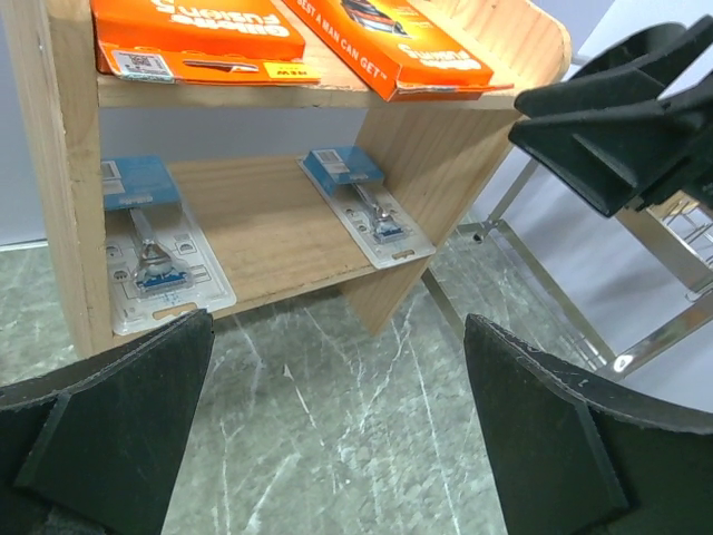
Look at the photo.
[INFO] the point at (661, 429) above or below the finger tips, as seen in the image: below
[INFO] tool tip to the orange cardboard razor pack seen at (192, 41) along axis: 4.8 inches
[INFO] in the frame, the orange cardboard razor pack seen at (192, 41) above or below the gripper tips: above
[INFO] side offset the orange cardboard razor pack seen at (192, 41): left: 2.7 inches
